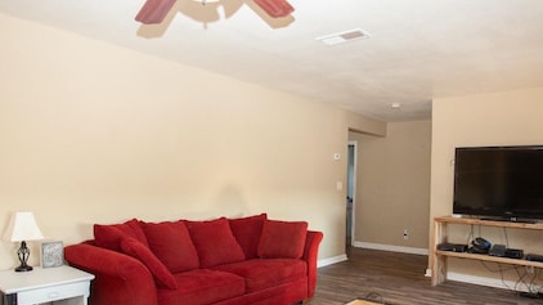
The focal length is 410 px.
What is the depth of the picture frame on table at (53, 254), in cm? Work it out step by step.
Opposite edges: (52, 241), (52, 267)
Actual span ≈ 20.2 cm
Span in the image = 267 - 241 = 26 px
Depth = focal length · actual span / span in the image = 410 · 20.2 / 26 = 318.5 cm
